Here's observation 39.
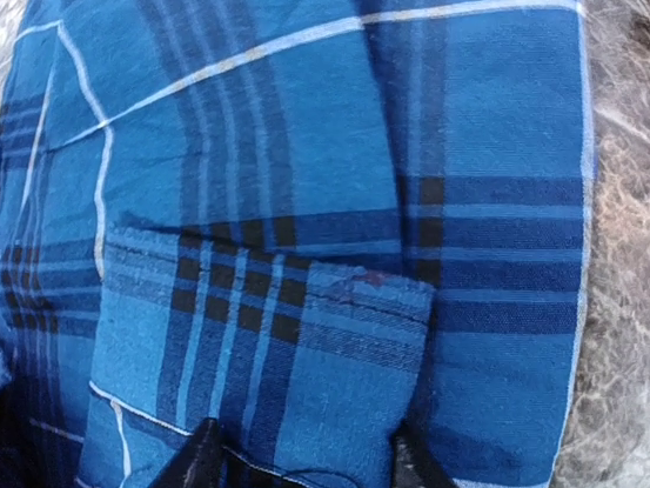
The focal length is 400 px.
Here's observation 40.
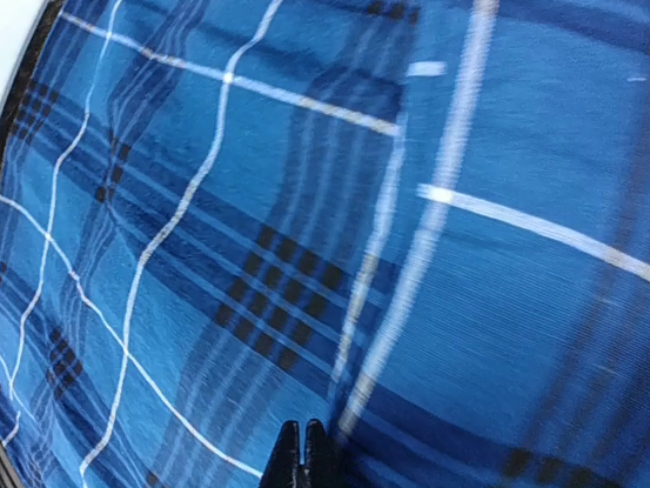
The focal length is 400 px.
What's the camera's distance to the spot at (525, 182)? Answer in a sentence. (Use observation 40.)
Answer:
Its depth is about 86 mm.
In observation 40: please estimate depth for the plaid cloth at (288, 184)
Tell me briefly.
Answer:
129 mm.
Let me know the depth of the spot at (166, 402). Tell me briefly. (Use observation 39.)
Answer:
102 mm, roughly.
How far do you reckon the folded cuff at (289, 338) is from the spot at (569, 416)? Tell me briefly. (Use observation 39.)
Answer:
Around 77 mm.
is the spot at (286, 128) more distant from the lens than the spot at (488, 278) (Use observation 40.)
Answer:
yes
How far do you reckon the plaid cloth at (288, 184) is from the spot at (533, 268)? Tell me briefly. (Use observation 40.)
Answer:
79 mm
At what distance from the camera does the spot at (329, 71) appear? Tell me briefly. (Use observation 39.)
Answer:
Depth: 99 mm.
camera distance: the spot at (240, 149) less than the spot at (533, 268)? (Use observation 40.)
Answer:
no
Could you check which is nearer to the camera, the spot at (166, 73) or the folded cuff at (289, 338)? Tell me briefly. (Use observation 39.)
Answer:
Going with the folded cuff at (289, 338).
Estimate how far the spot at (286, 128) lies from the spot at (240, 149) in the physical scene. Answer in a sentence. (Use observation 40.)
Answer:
That's roughly 20 mm.
